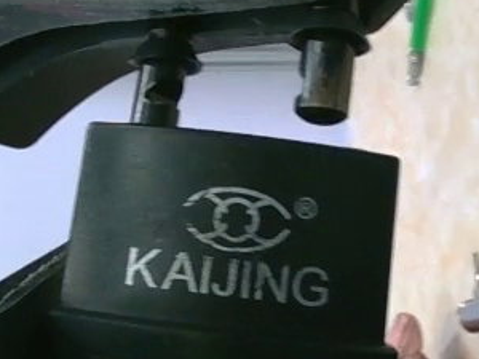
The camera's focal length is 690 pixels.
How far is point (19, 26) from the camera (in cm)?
13.0
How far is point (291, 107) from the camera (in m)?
0.952
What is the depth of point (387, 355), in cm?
10.0
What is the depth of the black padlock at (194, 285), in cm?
10.5
